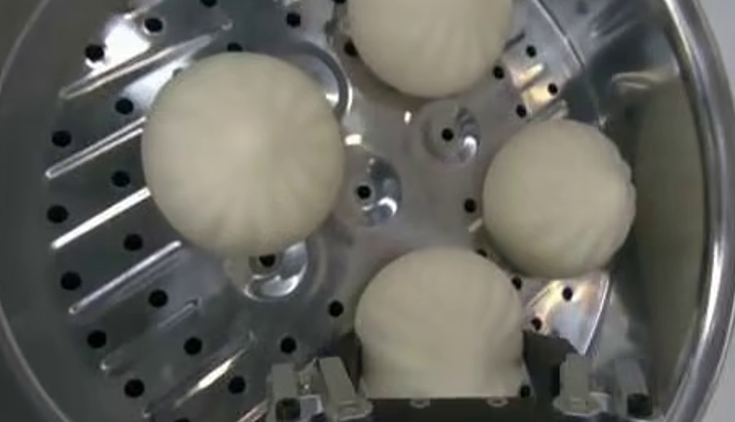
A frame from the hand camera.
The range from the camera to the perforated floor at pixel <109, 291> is 8.3 in.
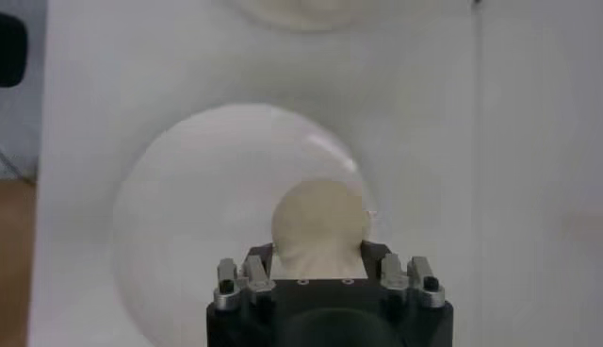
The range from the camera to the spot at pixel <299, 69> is 16.1 in.
